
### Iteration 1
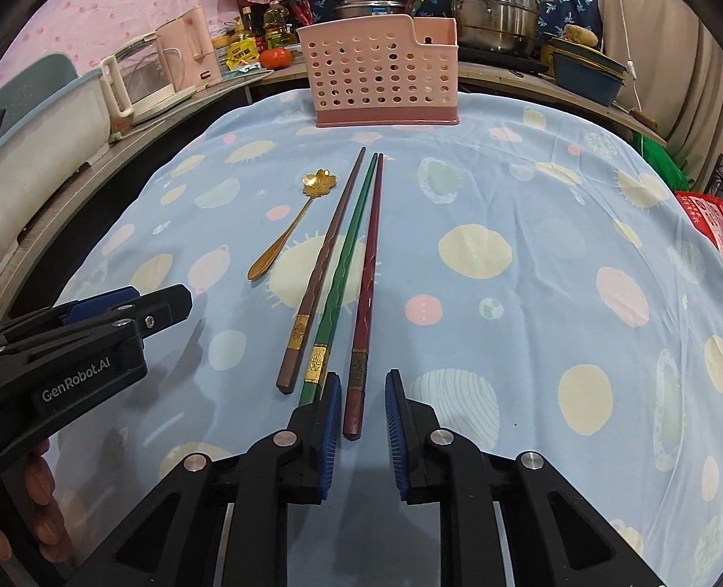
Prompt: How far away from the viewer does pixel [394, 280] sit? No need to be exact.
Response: Looks like 6 inches.

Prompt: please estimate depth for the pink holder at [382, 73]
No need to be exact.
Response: It's 11 inches away.


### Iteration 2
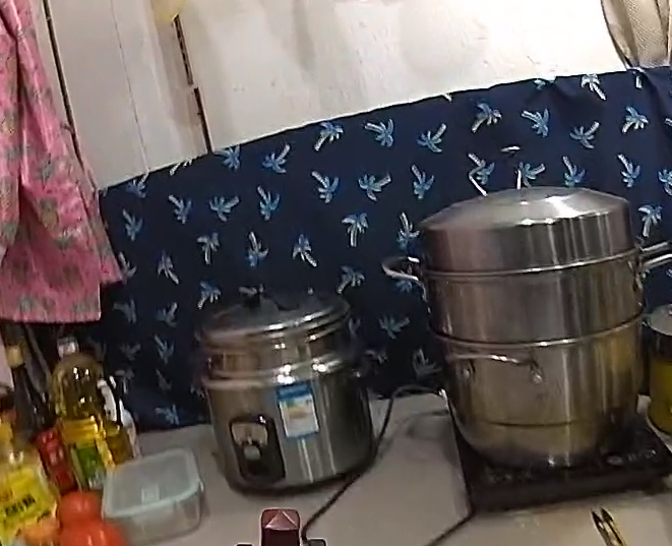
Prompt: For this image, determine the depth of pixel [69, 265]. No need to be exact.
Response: I'd estimate 43 inches.

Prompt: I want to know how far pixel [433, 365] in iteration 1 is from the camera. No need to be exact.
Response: Pixel [433, 365] in iteration 1 sits about 5 inches away.

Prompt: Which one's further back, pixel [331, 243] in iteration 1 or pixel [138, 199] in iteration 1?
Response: Pixel [138, 199] in iteration 1 is more distant.

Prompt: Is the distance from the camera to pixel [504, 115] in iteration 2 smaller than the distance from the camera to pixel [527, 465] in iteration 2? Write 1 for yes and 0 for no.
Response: 0

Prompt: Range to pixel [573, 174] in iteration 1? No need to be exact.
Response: Looks like 9 inches.

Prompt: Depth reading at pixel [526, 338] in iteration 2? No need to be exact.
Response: 28 inches from the camera.

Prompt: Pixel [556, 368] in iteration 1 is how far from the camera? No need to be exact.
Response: Somewhere near 5 inches.

